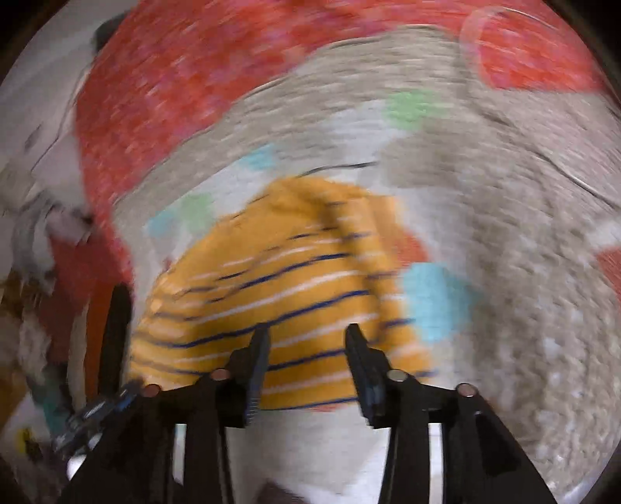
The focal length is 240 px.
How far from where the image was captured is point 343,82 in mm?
254

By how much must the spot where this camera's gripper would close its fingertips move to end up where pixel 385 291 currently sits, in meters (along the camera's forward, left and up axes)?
(0.063, -0.065, 0.015)

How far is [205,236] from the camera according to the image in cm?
38.9

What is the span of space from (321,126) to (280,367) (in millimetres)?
314

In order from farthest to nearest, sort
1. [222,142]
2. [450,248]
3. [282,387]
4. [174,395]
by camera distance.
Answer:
[222,142]
[450,248]
[282,387]
[174,395]

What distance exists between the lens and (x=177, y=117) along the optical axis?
323mm

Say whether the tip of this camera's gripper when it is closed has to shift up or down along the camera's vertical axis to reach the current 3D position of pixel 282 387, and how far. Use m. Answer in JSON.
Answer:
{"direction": "down", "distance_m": 0.069}

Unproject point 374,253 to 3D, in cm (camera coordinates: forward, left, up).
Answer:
(22.6, -6.6, 1.2)

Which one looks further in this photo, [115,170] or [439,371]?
[115,170]

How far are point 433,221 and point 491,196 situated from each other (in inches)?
3.07

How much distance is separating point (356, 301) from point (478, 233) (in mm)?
145

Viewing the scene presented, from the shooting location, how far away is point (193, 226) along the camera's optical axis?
0.428 meters

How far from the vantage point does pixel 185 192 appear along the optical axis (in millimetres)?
410

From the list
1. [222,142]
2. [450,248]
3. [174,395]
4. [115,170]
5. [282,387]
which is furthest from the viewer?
[115,170]

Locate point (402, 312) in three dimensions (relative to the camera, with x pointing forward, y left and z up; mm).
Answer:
(182, -78, -38)

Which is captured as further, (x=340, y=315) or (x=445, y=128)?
(x=445, y=128)

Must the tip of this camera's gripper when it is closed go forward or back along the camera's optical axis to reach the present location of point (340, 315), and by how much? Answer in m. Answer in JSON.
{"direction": "forward", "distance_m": 0.065}

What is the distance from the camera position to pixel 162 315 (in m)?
0.348

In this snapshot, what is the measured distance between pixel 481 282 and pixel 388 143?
0.709ft

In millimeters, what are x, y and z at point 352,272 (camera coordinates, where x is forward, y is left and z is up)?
(214, -42, -6)

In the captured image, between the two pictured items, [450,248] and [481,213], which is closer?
[481,213]

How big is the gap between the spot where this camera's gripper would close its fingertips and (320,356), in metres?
0.068

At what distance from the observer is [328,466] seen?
155 mm

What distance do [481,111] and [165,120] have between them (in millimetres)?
519

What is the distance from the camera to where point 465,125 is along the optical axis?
0.214 m

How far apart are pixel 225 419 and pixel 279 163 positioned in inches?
13.99

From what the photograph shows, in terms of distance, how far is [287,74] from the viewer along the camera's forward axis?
0.255 metres
